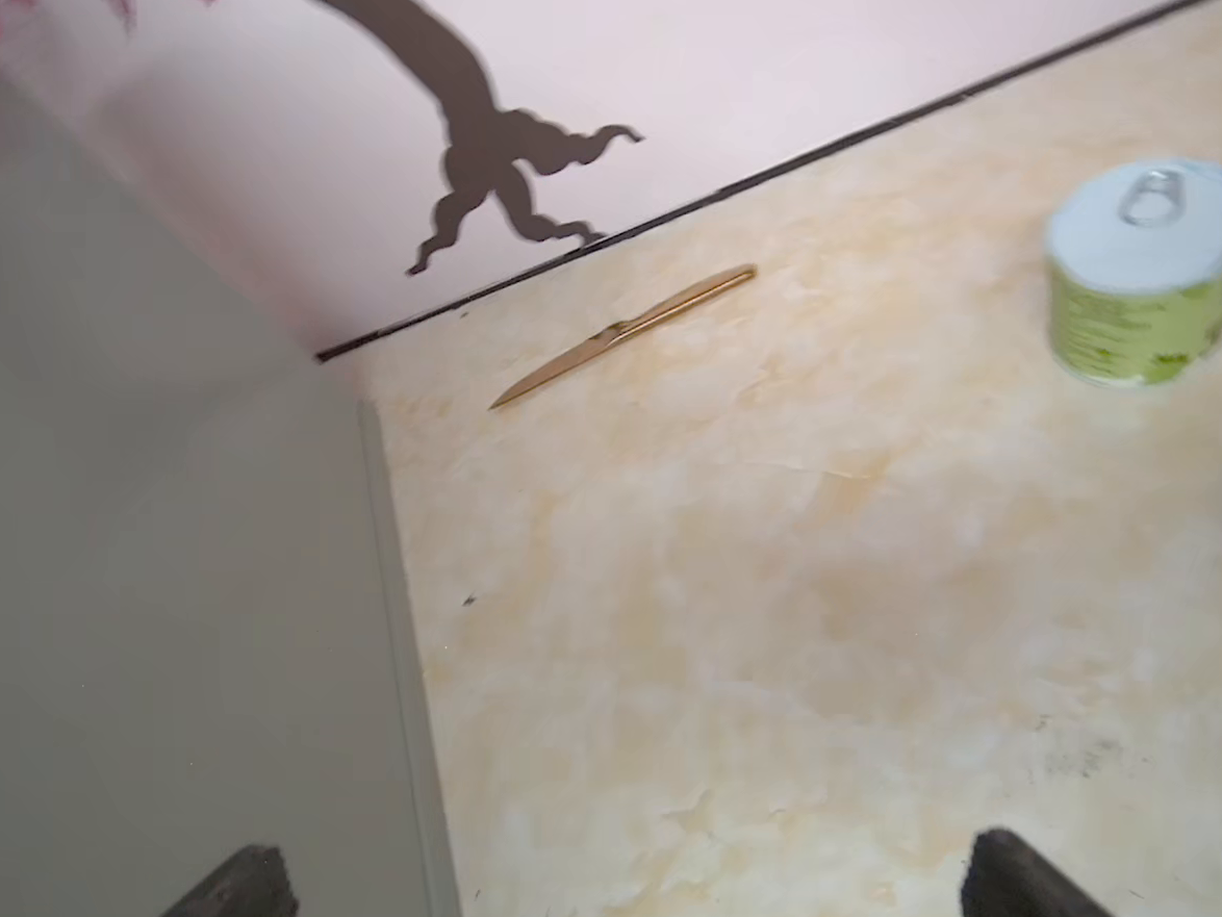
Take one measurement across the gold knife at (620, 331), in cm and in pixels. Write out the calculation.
Physical span ≈ 20.2 cm
Endpoints: (506, 390), (753, 265)
Apparent span = √((753 − 506)² + (390 − 265)²) = 277 px
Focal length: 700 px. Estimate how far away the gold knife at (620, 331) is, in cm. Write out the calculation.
Depth = focal length × physical span / apparent span = 700 × 20.2 / 277 = 51.0 cm
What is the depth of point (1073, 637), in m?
0.287
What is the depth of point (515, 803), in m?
0.361
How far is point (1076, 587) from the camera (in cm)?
29.6
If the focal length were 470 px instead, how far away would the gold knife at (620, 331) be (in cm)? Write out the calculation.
Depth = focal length × physical span / apparent span = 470 × 20.2 / 277 = 34.3 cm
